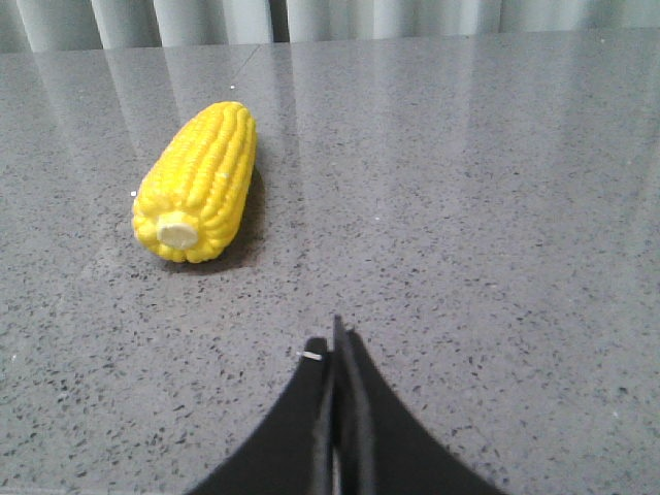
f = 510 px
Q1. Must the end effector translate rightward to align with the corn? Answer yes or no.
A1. no

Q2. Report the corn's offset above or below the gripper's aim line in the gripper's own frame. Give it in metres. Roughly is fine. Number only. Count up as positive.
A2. 0.01

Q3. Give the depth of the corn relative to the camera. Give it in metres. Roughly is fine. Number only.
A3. 0.24

